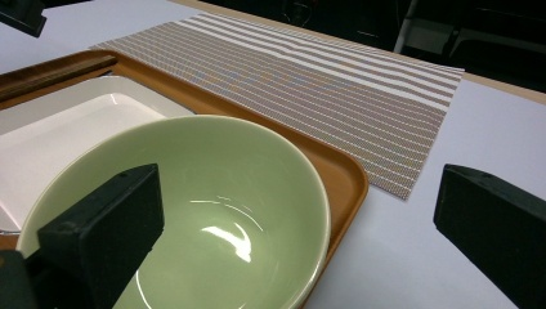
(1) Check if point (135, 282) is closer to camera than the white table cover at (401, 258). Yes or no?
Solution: yes
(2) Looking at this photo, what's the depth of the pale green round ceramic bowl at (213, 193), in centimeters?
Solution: Depth: 18.5 centimeters.
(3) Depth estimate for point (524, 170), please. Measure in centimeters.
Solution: 24.4 centimeters.
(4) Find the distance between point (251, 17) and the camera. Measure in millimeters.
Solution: Point (251, 17) sits about 527 millimeters away.
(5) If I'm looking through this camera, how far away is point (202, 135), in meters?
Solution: That's 0.166 meters.
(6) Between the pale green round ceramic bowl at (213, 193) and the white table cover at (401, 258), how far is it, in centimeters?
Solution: 12.8 centimeters
